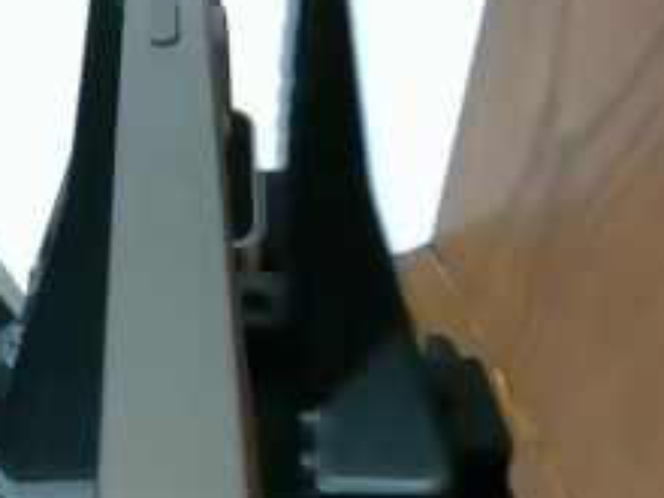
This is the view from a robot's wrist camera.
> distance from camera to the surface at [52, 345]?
That's 13.2 cm.
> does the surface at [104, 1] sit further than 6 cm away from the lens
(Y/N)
Y
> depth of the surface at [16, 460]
It's about 12.9 cm away.
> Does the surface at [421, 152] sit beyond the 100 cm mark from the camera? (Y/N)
N
